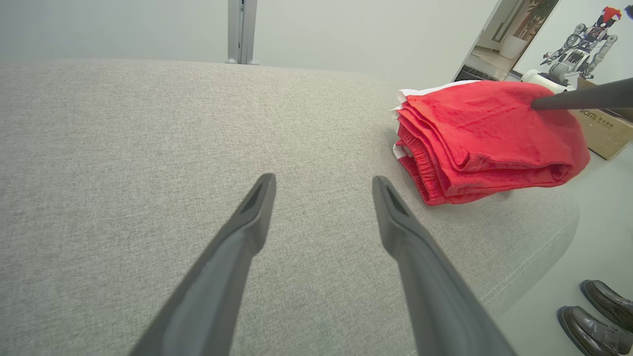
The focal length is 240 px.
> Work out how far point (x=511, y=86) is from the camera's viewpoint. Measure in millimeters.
255 mm.
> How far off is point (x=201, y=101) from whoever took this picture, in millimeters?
288 mm.
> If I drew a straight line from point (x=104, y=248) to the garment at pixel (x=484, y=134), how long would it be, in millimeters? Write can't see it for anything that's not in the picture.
339 mm.
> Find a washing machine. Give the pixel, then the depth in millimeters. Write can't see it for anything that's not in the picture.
can't see it
